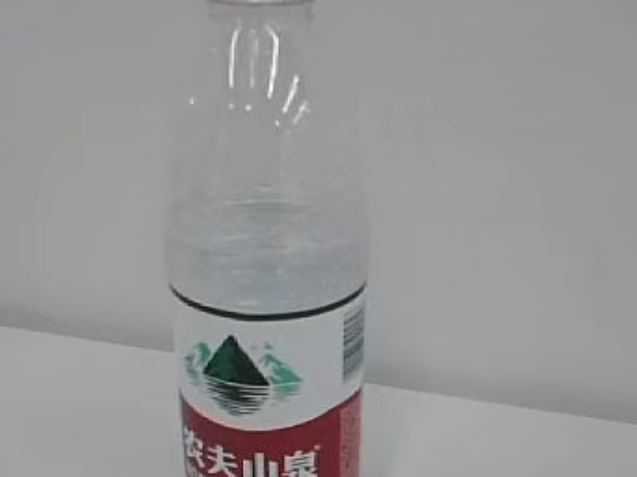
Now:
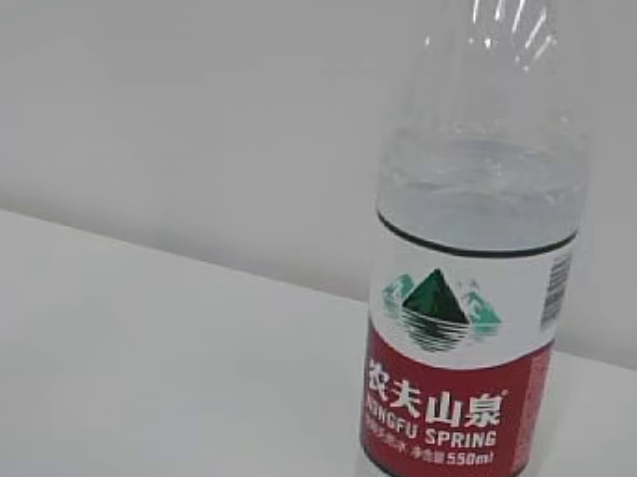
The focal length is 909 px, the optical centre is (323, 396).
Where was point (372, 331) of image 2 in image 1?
[181, 398]
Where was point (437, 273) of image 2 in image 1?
[231, 340]
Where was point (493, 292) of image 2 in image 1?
[288, 352]
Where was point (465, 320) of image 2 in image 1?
[265, 382]
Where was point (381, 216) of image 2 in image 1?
[172, 287]
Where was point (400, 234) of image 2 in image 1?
[191, 304]
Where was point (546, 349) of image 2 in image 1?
[353, 400]
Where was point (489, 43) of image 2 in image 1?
[249, 108]
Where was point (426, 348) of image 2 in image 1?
[232, 412]
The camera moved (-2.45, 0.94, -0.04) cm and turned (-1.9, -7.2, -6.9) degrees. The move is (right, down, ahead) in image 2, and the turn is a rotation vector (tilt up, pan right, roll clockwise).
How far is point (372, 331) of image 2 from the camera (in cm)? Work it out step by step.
In image 1: (181, 398)
Lens distortion: small
Without the rotation = (181, 398) rotated by (1.9, 7.2, 6.9) degrees = (299, 358)
Shift in x = 299 - 372 = -73 px
Pixels from centre = 299 - 323 = -24 px
Depth = (focal length * move right - pixels from centre * move ahead) / shift = (909 * (-2.45) - (-24) * (-0.04)) / (-73) = (-2227.05 - 0.96) / (-73) = -2228.01 / (-73) = 30.5 cm
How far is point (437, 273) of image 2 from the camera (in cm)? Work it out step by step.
In image 1: (231, 340)
Lens distortion: small
Without the rotation = (231, 340) rotated by (1.9, 7.2, 6.9) degrees = (354, 306)
Shift in x = 354 - 437 = -83 px
Pixels from centre = 354 - 323 = 31 px
Depth = (focal length * move right - pixels from centre * move ahead) / shift = (909 * (-2.45) - 31 * (-0.04)) / (-83) = (-2227.05 - (-1.24)) / (-83) = -2225.81 / (-83) = 26.8 cm
